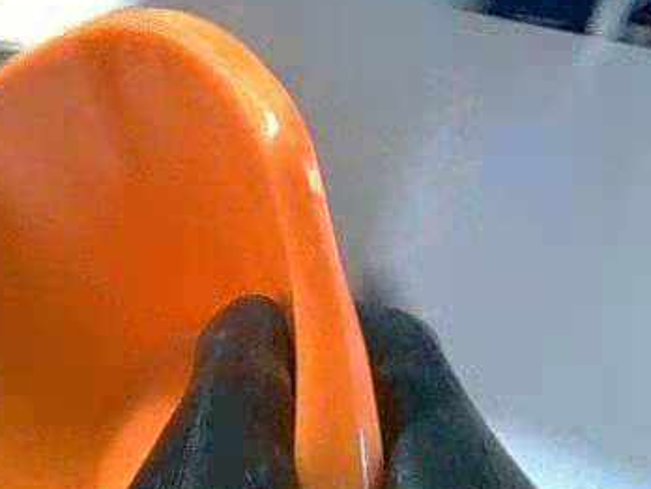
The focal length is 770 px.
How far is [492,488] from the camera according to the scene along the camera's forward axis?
0.205ft

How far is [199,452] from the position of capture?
0.206 feet

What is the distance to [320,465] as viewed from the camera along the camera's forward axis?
0.06m

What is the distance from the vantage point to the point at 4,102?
132 millimetres

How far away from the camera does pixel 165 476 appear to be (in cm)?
6.2

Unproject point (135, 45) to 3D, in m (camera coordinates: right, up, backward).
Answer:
(-0.027, 0.028, -0.105)

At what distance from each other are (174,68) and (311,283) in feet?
0.14

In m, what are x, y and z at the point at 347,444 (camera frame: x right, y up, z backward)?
(0.002, -0.017, -0.065)

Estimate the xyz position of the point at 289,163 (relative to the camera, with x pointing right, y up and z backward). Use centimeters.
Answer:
(-0.4, 0.8, -7.9)

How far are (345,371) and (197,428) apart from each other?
1.4cm

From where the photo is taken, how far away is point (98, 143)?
0.413 feet

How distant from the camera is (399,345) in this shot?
7.9cm

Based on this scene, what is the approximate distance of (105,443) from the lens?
0.504ft

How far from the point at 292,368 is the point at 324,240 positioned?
0.044 ft

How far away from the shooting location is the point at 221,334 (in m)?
0.08
